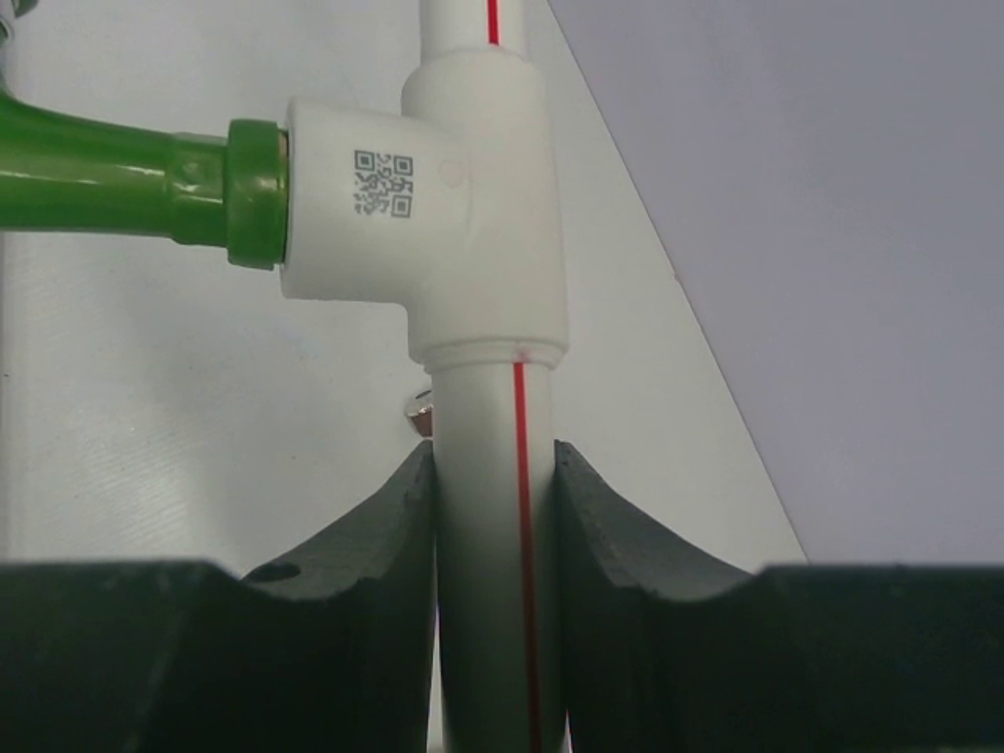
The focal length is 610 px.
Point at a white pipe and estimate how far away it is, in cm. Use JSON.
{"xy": [455, 24], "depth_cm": 12.5}
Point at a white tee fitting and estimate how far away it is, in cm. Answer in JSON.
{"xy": [424, 210], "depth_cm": 10.8}
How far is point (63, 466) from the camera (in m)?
0.400
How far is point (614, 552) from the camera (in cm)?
8.2
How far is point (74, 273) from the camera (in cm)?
41.8
